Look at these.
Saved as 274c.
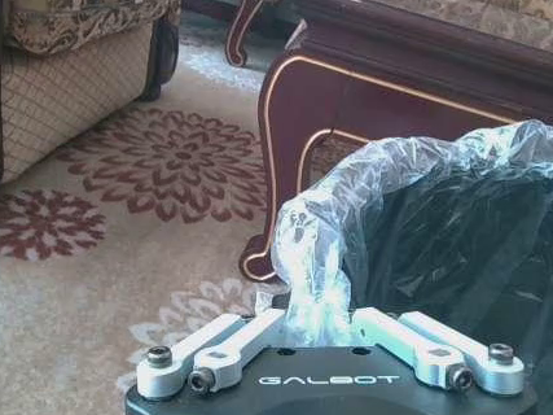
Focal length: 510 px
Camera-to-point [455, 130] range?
~0.714 m.
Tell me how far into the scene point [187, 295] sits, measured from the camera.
~0.832 m.
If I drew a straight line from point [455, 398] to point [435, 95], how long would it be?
~0.615 m.
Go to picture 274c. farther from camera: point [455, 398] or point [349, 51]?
Point [349, 51].
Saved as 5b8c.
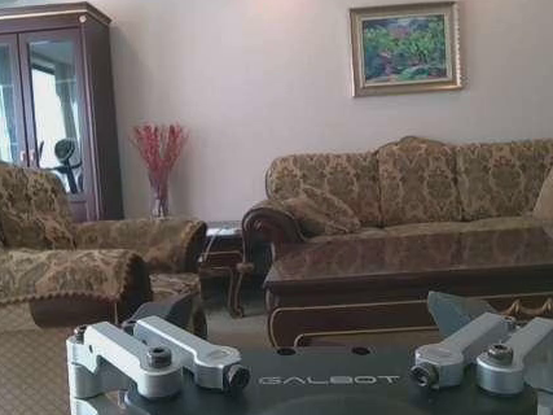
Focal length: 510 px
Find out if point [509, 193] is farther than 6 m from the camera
No.
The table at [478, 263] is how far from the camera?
~1.692 m.
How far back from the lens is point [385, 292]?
~1.674 m.
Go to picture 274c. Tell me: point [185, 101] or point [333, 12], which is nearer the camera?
Point [333, 12].
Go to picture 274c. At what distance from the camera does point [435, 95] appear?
~0.696 m.
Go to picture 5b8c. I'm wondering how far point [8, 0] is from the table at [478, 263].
~3.721 m.
